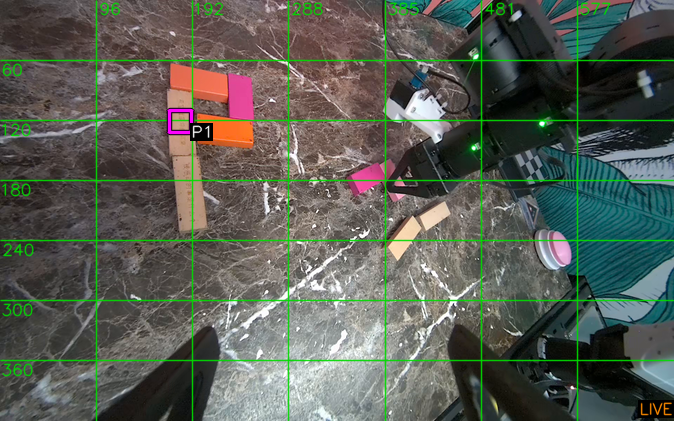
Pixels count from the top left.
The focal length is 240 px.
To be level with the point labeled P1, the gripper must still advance 20 cm.
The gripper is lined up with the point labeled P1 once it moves 16 cm left and 5 cm up.
